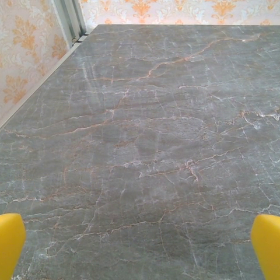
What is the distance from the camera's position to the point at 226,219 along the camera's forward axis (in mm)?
172

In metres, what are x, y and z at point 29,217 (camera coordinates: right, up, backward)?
(-0.093, -0.065, -0.189)

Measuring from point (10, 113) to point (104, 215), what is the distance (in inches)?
7.61

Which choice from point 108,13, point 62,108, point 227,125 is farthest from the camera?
point 108,13

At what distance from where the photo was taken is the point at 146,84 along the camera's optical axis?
0.296m

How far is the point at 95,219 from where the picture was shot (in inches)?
7.18

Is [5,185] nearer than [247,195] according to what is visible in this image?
No

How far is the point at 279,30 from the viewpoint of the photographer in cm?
35.0

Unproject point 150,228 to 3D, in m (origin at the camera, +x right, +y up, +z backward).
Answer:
(0.008, -0.067, -0.173)

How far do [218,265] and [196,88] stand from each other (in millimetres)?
194

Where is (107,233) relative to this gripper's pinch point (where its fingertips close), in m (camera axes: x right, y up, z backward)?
(-0.024, -0.037, -0.081)

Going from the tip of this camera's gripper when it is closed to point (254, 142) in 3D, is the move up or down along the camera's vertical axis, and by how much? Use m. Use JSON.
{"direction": "up", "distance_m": 0.032}

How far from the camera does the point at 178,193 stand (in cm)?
19.0

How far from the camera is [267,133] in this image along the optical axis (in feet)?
0.728

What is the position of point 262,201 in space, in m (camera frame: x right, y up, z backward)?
(0.095, -0.047, -0.178)

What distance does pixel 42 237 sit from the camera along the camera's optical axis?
177mm

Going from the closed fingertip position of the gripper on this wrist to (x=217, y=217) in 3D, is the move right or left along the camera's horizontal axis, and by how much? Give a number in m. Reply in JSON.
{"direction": "right", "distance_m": 0.060}

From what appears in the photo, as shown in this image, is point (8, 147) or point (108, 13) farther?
point (108, 13)

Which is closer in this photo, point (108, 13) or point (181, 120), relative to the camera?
point (181, 120)

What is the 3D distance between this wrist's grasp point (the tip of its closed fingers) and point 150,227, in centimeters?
8.7

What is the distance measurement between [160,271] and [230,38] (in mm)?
338

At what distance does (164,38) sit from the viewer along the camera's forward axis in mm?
376

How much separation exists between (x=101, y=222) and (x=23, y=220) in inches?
2.65

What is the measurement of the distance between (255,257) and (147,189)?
9.0cm

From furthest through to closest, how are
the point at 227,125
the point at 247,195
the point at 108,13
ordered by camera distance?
the point at 108,13 → the point at 227,125 → the point at 247,195

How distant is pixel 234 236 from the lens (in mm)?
164

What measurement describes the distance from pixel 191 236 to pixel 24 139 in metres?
0.201
